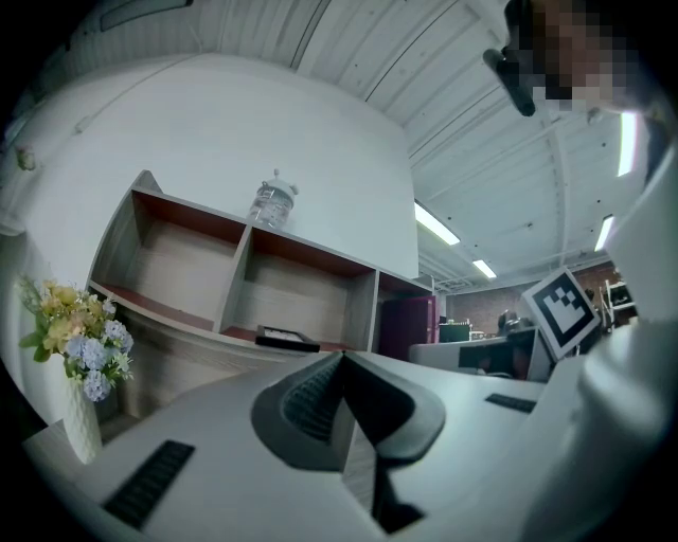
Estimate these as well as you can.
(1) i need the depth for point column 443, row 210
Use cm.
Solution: About 208.9 cm
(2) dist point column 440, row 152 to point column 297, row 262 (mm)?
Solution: About 1962 mm
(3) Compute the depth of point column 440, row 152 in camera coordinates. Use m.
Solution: About 1.329 m
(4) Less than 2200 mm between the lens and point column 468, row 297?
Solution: No
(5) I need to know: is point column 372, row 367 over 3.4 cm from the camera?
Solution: Yes
